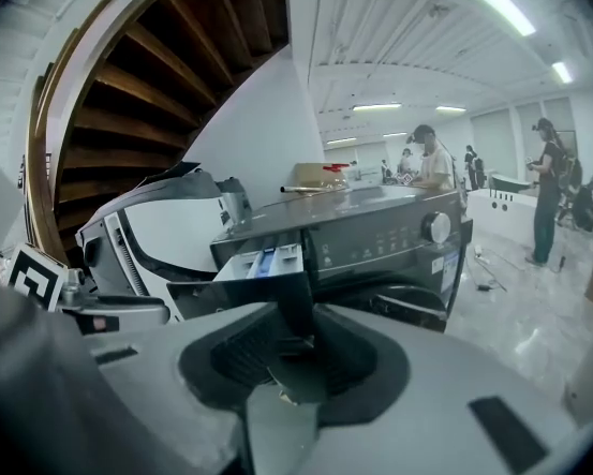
3D dist the spot at (230, 145) to the spot at (146, 210) (mm):
1338
lens-to-spot at (398, 306) distance (mm):
280
the spot at (180, 184) distance to camera (mm):
476
how much farther the spot at (307, 182) is than the spot at (151, 276) (mm):
1019
viewer distance to the spot at (230, 145) (mm):
1419
the spot at (146, 210) depth (mm):
400
